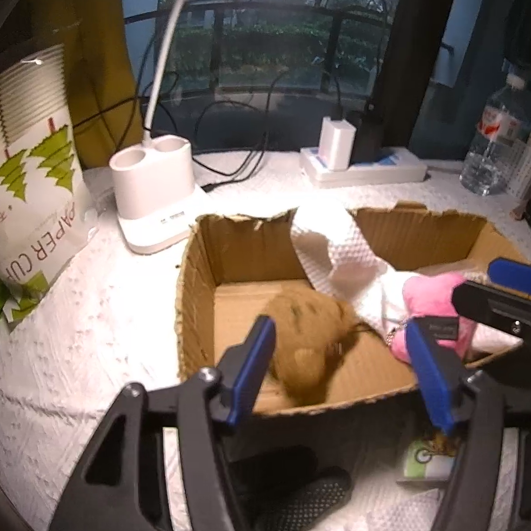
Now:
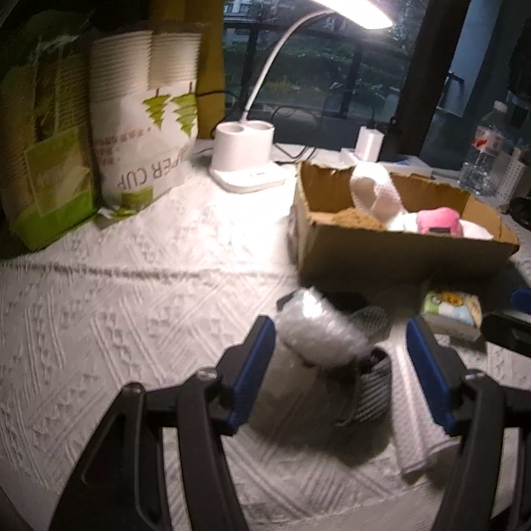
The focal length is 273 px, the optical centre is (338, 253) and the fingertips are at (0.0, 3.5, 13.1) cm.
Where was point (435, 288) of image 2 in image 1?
[424, 433]
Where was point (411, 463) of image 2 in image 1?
out of view
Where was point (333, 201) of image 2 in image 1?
[268, 264]
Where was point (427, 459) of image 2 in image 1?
out of view
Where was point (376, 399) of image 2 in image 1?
out of view
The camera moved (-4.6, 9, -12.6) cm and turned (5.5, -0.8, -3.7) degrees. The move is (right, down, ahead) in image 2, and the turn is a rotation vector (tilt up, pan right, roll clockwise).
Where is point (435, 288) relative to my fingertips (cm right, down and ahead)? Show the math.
Same point in image 1: (424, 433)
Lens distortion: too large to triangulate
Estimated depth ≈ 24.9 cm
Right of the camera ≈ 9.3 cm
Down from the camera ≈ 3.3 cm
Offset = (right, down, depth) - fingertips = (9.3, 3.3, 24.9) - (0.0, 3.5, 13.1) = (9.3, -0.2, 11.8) cm
Would closing now pinch that exact spot? no
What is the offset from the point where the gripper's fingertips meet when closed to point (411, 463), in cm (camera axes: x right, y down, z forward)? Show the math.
Same point in image 1: out of view, so can't triangulate
Estimated depth ≈ 13.5 cm
Right of the camera ≈ 4.8 cm
Down from the camera ≈ 13.7 cm
Offset = (right, down, depth) - fingertips = (4.8, 13.7, 13.5) - (0.0, 3.5, 13.1) = (4.8, 10.2, 0.4) cm
Would closing now pinch that exact spot? no
